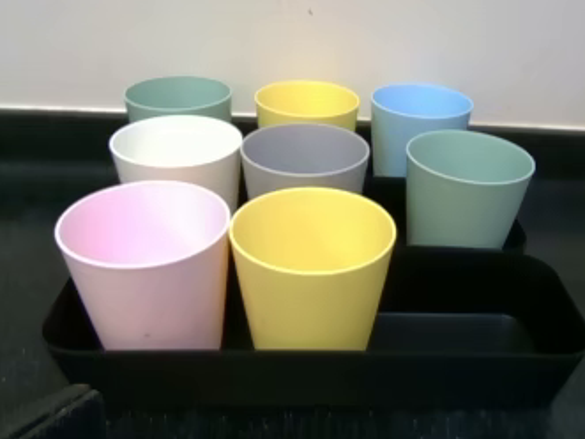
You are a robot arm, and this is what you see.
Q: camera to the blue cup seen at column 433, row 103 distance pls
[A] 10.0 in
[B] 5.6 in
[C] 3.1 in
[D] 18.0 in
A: [D] 18.0 in
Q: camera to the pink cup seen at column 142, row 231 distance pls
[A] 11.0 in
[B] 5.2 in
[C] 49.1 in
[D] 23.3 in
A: [A] 11.0 in
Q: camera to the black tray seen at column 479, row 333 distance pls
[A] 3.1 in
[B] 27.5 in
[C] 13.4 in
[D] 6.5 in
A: [C] 13.4 in
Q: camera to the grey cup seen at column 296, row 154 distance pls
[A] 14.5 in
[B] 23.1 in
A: [A] 14.5 in
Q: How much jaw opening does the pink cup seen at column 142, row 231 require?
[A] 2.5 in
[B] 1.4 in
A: [A] 2.5 in
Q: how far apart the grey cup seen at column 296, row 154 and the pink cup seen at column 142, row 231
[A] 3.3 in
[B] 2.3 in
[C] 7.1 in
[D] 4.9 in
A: [D] 4.9 in
